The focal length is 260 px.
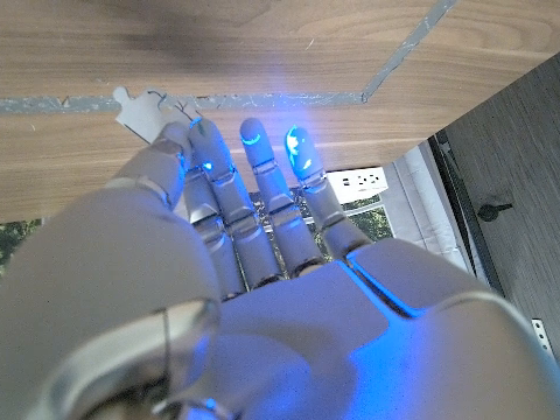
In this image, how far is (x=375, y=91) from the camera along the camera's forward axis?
31.4 cm

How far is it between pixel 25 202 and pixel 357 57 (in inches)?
17.71

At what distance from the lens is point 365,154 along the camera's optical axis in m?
0.49

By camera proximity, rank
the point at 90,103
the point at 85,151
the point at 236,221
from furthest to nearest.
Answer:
the point at 85,151, the point at 90,103, the point at 236,221

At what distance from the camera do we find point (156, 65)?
0.20 metres

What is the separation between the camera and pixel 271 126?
324 mm

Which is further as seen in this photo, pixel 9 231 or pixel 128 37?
pixel 9 231

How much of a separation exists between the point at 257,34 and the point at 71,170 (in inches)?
10.42

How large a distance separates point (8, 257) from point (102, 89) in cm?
35.5

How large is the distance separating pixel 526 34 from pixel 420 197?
0.34 meters

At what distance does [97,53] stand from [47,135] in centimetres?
11.6

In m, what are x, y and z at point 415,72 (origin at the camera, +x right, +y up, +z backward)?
(0.147, 0.137, -0.301)

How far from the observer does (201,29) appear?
182 millimetres

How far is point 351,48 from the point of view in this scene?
9.46 inches

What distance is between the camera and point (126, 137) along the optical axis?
0.874 ft

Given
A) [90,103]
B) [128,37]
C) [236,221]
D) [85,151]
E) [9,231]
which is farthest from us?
[9,231]

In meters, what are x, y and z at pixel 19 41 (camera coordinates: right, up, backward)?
(-0.164, 0.097, -0.155)

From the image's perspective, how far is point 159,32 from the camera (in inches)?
6.89

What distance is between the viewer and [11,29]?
14.8 centimetres

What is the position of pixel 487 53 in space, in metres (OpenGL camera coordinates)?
(0.223, 0.156, -0.304)

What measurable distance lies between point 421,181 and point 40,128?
645 millimetres

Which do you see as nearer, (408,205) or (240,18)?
(240,18)

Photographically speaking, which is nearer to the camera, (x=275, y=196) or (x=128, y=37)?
(x=275, y=196)
